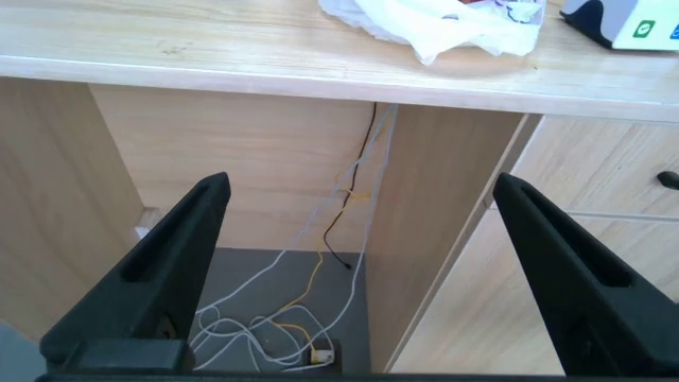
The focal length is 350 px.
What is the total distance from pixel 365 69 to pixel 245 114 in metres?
0.604

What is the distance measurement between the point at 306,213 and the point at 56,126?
0.665 m

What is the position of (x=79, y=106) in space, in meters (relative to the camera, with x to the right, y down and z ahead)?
(-0.576, -0.213, 0.792)

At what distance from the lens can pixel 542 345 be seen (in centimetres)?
71.7

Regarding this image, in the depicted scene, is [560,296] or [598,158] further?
[598,158]

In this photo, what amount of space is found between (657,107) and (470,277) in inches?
11.99

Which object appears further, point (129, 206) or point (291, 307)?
point (291, 307)

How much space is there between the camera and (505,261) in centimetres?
49.9

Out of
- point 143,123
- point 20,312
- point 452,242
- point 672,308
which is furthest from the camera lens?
point 143,123

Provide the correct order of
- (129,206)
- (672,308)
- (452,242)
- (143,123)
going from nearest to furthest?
(672,308), (452,242), (143,123), (129,206)

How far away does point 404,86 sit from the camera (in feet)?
1.018

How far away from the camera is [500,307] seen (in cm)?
59.9

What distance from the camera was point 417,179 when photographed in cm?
66.8

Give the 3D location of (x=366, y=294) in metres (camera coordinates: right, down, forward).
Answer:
(0.109, 0.318, 1.181)

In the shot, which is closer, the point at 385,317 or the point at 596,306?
the point at 596,306

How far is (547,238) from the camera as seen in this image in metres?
0.102

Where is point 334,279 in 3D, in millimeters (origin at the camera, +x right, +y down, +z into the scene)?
(2, 273, 1204)

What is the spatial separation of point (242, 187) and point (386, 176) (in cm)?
43.2

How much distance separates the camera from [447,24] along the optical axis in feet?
0.976

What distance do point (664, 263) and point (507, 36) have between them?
51.3 cm

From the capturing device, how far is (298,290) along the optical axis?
1176mm

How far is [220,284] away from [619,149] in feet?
3.643

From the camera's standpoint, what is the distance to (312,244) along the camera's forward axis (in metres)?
1.256
